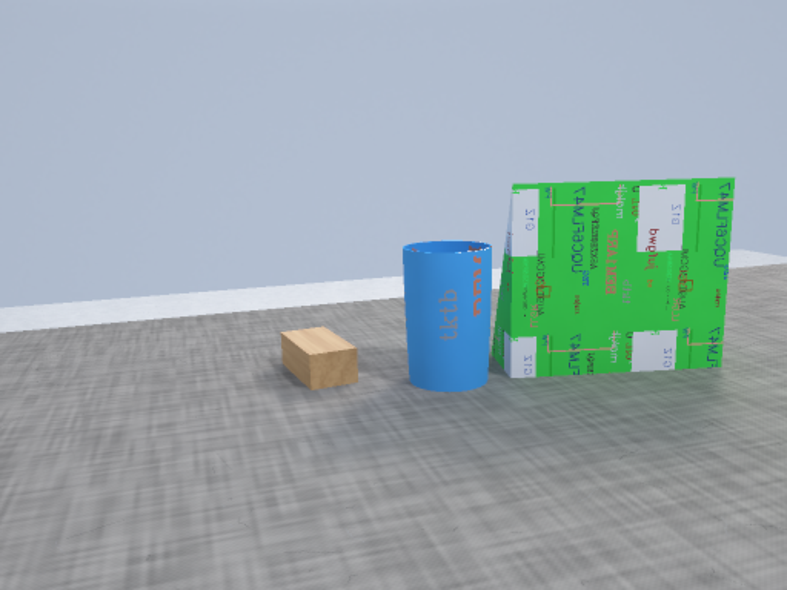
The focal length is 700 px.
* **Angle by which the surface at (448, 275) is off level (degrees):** 89 degrees
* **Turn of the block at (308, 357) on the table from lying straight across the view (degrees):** 65 degrees
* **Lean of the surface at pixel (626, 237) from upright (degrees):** 0 degrees
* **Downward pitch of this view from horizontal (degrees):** 12 degrees
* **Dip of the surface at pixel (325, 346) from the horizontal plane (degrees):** 2 degrees
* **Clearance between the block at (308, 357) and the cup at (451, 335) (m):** 0.03 meters
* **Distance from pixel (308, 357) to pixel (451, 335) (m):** 0.09 meters
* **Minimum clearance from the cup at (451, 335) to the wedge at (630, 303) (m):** 0.01 meters
